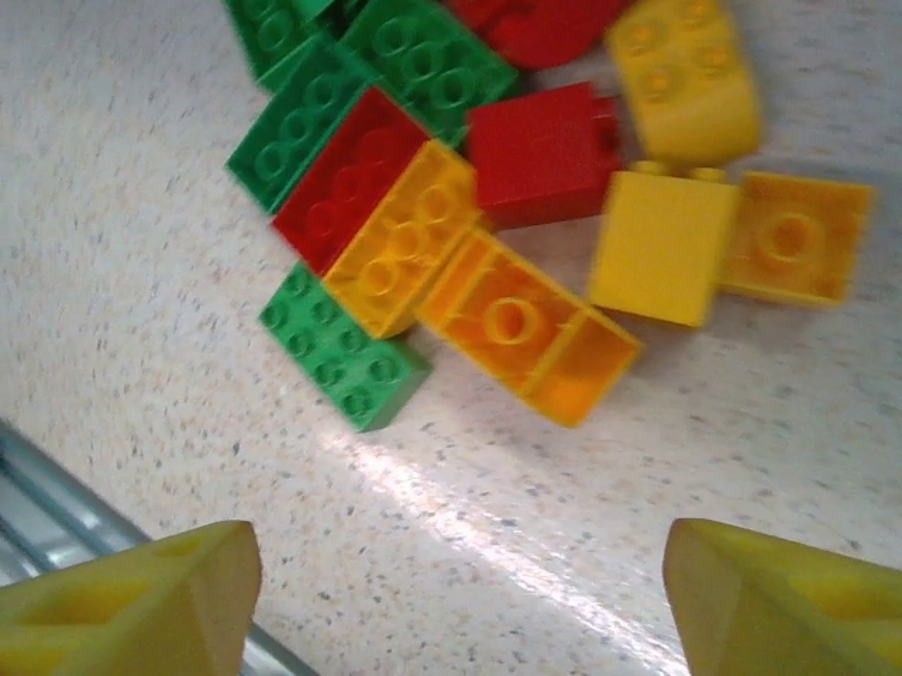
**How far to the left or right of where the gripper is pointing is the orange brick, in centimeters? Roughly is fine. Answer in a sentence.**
Seen from the wrist camera, the orange brick is offset from the fingertips by 2 cm right.

